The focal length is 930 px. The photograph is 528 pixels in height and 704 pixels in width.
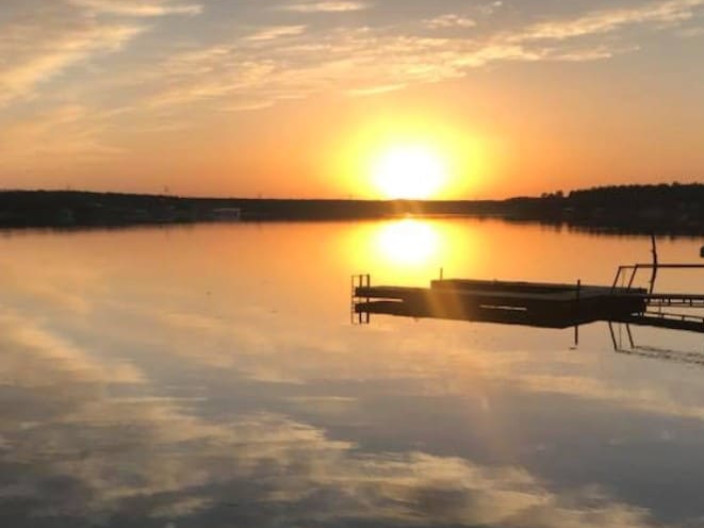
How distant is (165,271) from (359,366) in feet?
113

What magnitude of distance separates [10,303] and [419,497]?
28.1 m

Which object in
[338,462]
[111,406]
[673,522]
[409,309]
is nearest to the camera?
[673,522]

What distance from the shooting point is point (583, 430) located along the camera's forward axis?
674 inches

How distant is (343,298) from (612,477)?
2854 centimetres

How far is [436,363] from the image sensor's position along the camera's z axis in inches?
985

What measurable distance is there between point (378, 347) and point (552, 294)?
569 inches

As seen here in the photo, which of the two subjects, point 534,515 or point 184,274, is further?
point 184,274

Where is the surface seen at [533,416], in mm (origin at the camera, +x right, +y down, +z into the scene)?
(3490, 2958, 18262)

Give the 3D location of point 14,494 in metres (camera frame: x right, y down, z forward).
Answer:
(-4.71, 3.22, 12.77)

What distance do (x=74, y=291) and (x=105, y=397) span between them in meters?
24.1

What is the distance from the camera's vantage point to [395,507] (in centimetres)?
1253

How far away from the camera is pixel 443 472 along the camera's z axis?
46.8ft

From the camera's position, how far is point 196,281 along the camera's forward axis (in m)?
49.7

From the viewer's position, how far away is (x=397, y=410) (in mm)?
18503

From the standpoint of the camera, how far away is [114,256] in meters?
72.0

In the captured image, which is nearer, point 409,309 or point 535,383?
point 535,383

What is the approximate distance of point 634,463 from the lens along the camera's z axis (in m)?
14.9

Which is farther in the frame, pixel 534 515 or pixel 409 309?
pixel 409 309

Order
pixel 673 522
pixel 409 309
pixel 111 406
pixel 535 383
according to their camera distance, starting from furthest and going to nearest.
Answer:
pixel 409 309 → pixel 535 383 → pixel 111 406 → pixel 673 522

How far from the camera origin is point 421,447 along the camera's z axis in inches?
617

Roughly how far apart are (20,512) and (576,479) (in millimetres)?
7912

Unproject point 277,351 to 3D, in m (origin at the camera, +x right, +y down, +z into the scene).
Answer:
(-2.08, 2.44, 25.81)
